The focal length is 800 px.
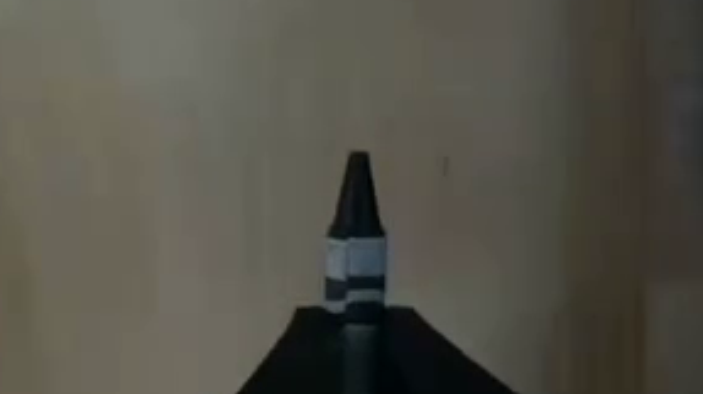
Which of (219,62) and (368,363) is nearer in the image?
(368,363)

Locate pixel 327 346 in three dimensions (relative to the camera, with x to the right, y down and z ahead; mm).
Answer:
(-3, 17, 91)

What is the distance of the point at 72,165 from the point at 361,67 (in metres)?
0.057

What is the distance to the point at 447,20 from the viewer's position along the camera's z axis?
0.467 ft

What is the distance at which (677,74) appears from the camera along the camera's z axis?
14.5 centimetres

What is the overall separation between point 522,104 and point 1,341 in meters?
0.109

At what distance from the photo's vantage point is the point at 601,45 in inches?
5.67

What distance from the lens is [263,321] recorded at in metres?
0.152

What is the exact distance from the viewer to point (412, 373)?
0.275ft

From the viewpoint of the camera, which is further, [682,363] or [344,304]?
[682,363]

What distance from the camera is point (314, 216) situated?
14.8 cm

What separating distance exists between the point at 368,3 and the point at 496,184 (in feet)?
0.131

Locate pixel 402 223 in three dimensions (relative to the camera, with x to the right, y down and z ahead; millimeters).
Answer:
(9, 5, 149)

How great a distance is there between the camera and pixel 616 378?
156 millimetres

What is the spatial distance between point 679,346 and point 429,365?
0.286 ft

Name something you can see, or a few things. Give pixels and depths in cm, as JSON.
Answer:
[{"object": "grey crayon", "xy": [353, 243], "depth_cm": 10.3}]

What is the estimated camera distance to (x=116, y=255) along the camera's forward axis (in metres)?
0.148
